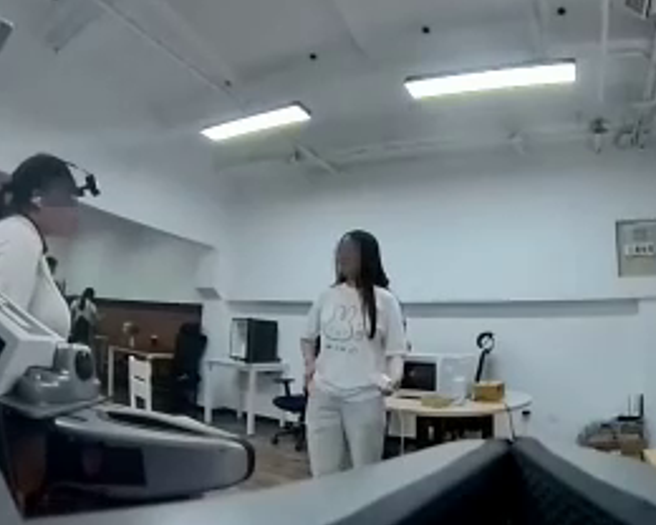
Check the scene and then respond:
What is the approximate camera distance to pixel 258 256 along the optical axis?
499.4 cm

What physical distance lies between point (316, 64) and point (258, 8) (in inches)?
27.38

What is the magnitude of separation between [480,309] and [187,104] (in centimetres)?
375.6

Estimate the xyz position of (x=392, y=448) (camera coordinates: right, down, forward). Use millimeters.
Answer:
(481, 1692, 3340)

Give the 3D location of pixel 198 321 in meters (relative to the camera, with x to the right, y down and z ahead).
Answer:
(-1.717, 0.754, 5.368)

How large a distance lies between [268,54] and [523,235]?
9.329 ft

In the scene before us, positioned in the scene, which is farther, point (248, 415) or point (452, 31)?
point (248, 415)

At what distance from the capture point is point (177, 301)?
18.057 feet

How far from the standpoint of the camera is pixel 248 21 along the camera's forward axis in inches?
119.71

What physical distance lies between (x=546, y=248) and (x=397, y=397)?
204.5 centimetres

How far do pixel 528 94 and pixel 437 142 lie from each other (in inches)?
40.70

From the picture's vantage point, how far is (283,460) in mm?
3227

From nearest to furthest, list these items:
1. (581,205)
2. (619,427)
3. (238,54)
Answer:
(619,427) → (581,205) → (238,54)

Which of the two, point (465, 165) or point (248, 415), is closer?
point (465, 165)

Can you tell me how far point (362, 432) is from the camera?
5.623 ft

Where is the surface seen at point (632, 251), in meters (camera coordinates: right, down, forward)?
(2.572, -0.097, 2.566)

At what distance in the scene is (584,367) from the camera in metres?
2.703

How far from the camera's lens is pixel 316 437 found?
1.752m

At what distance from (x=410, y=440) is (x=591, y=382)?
177.9cm

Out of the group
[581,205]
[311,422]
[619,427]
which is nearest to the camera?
[311,422]

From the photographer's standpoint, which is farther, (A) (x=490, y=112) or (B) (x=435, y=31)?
(A) (x=490, y=112)

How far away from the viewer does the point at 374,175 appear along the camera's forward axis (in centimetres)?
425.6

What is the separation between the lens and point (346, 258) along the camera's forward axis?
6.403ft
